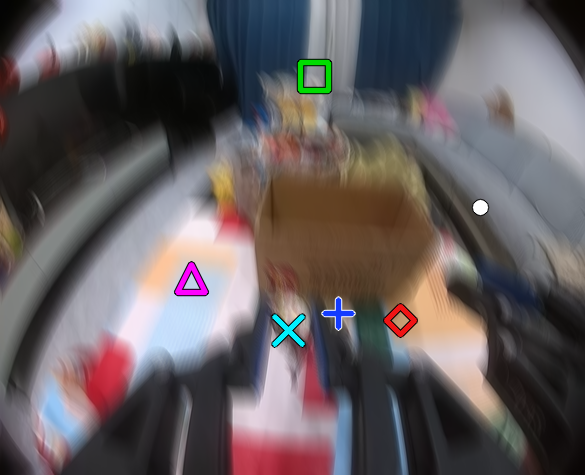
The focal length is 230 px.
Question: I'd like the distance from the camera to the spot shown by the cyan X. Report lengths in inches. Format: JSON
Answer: {"answer_in": 4.2}

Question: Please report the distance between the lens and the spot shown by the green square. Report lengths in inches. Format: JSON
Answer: {"answer_in": 76.5}

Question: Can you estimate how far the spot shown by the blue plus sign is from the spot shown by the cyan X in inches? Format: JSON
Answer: {"answer_in": 9.8}

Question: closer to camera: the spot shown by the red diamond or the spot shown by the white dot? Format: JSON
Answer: {"answer": "spot shown by the red diamond"}

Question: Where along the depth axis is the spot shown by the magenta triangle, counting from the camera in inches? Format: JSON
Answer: {"answer_in": 14.7}

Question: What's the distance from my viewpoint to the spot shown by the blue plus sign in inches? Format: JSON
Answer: {"answer_in": 13.2}

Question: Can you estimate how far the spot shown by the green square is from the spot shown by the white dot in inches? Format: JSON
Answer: {"answer_in": 85.1}

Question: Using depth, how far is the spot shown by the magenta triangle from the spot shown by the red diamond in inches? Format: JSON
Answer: {"answer_in": 14.5}

